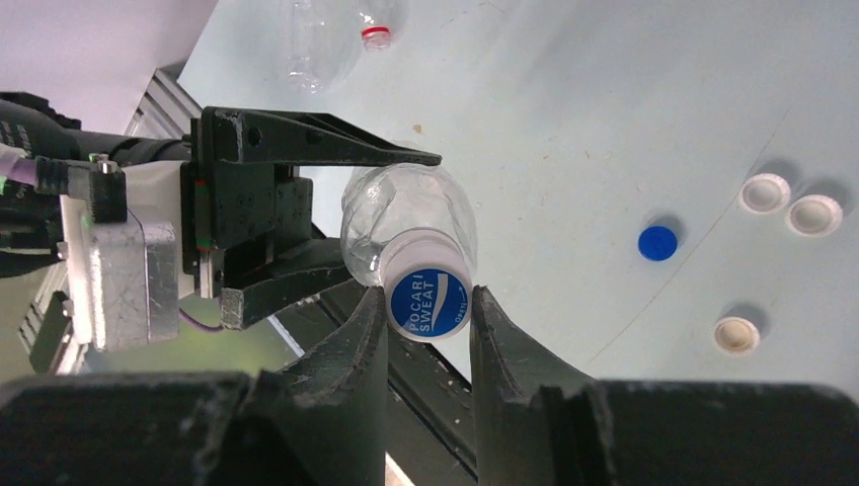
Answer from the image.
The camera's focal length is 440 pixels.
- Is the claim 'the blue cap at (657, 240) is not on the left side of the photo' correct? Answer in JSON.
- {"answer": "yes"}
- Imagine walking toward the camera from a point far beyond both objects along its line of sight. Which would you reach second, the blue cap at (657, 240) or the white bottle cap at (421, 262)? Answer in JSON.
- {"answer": "the white bottle cap"}
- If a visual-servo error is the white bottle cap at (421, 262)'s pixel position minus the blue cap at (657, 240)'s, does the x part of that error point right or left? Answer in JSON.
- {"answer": "left"}
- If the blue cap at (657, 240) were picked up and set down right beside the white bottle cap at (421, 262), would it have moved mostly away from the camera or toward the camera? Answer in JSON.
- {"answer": "toward the camera"}
